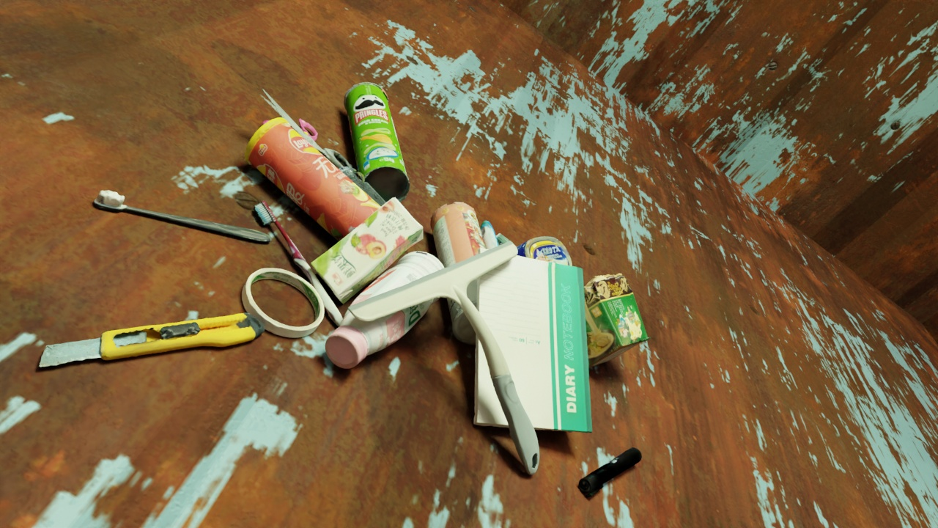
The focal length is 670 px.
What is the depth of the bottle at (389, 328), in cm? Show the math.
Edge pixels: (331, 361), (440, 261)
Physical size across the view ≈ 16.4 cm
Size in pixels = √((440 - 331)² + (361 - 261)²) = 148 px
Distance = focal length · physical size / size in pixels = 670 · 16.4 / 148 = 74.2 cm
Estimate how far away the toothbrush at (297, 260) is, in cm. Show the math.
Edge pixels: (257, 203), (340, 322)
Physical size across the view ≈ 16.3 cm
Size in pixels = √((340 - 257)² + (322 - 203)²) = 145 px
Distance = focal length · physical size / size in pixels = 670 · 16.3 / 145 = 75.3 cm
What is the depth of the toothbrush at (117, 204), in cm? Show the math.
Edge pixels: (96, 197), (270, 241)
Physical size across the view ≈ 18.8 cm
Size in pixels = √((270 - 96)² + (241 - 197)²) = 179 px
Distance = focal length · physical size / size in pixels = 670 · 18.8 / 179 = 70.4 cm
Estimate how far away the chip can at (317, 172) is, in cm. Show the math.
Edge pixels: (255, 131), (359, 225)
Physical size across the view ≈ 17.3 cm
Size in pixels = √((359 - 255)² + (225 - 131)²) = 140 px
Distance = focal length · physical size / size in pixels = 670 · 17.3 / 140 = 82.8 cm
